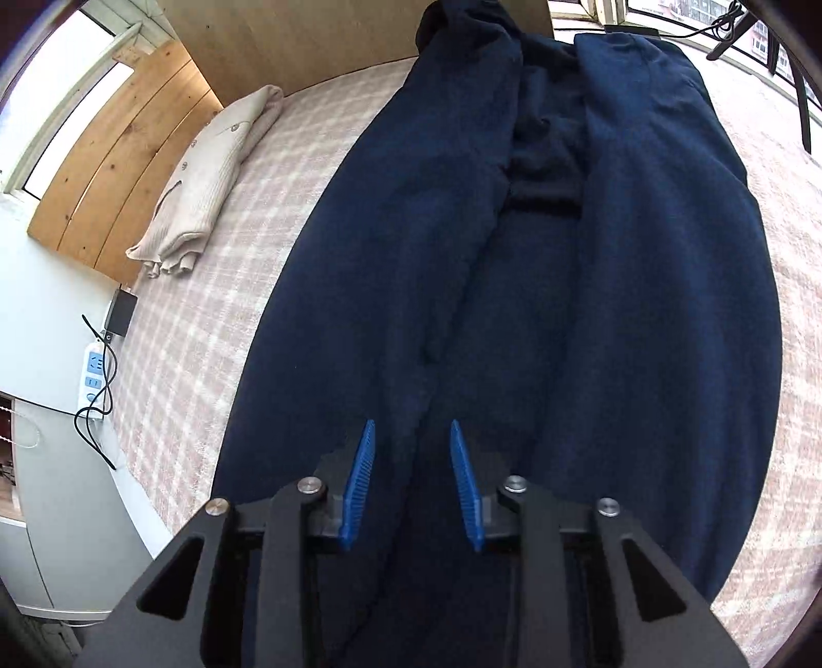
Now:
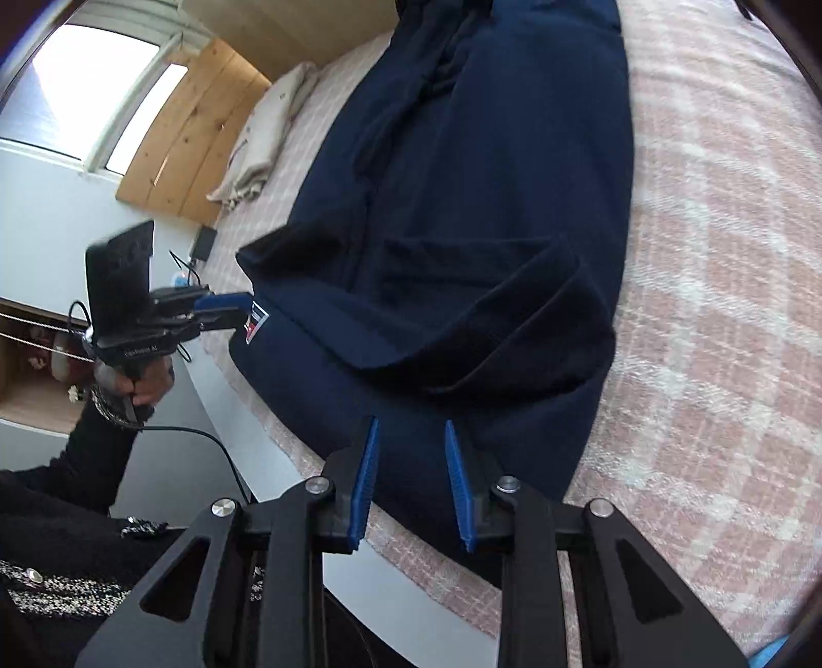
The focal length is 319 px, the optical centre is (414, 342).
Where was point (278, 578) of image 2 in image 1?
on the gripper
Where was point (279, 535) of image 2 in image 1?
on the gripper
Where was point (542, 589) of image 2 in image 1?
on the gripper
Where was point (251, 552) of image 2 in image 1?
on the gripper
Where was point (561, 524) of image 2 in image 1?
on the gripper
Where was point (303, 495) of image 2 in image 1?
on the gripper
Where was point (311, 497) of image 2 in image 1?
on the gripper
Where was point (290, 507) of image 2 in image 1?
on the gripper
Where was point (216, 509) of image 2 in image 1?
on the gripper
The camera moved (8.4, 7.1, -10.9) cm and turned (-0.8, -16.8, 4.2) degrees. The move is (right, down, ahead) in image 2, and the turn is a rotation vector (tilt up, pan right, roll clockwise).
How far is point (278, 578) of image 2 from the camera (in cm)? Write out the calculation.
Same point in image 1: it moves with the camera, so can't triangulate
Estimated depth ~ 4.4 cm
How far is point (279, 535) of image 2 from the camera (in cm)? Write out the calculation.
Same point in image 1: it moves with the camera, so can't triangulate
Estimated depth ~ 5.6 cm
